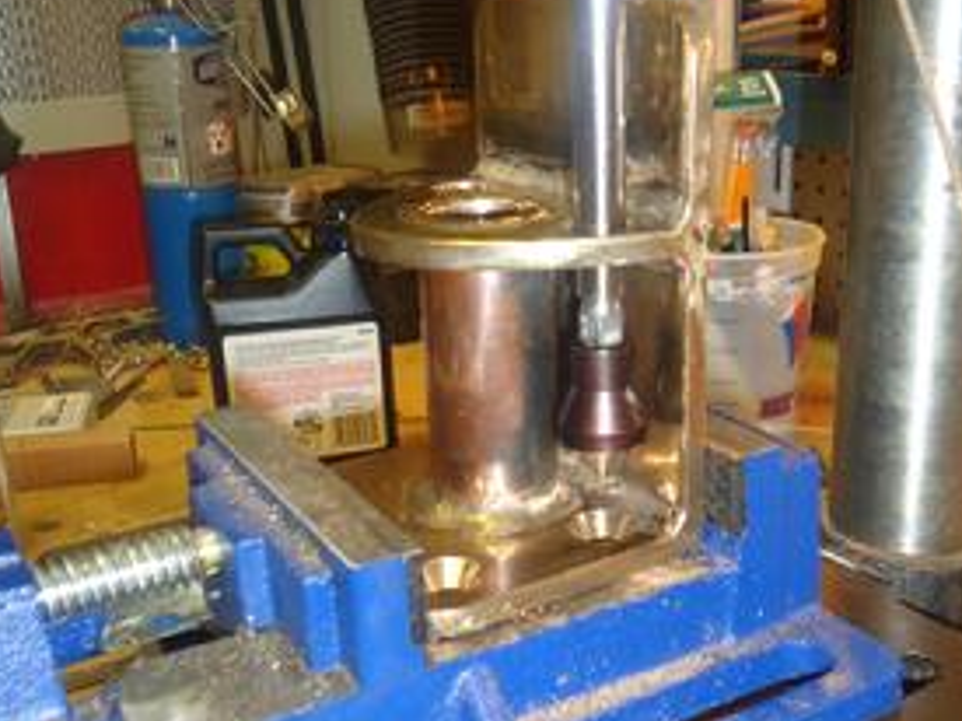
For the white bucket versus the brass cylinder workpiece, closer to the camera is the brass cylinder workpiece.
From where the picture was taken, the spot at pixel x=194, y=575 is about 39.9 cm away.
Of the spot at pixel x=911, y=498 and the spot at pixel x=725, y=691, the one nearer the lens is the spot at pixel x=725, y=691.
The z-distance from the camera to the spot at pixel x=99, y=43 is 91.3 cm.
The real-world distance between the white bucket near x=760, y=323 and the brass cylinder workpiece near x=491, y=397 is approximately 24.4 cm.
